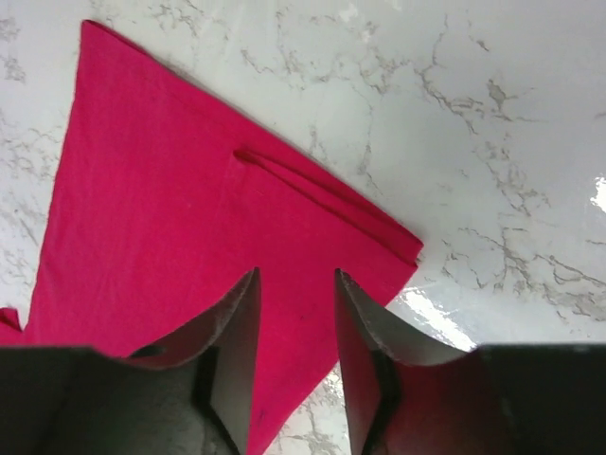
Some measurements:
Looking through the camera, the spot at (454, 174) is about 7 inches away.
Comparing how far the spot at (388, 372) and the spot at (587, 126) are from the camera, the nearer is the spot at (388, 372).
The distance of the spot at (454, 174) from the spot at (587, 126) is about 2 inches.
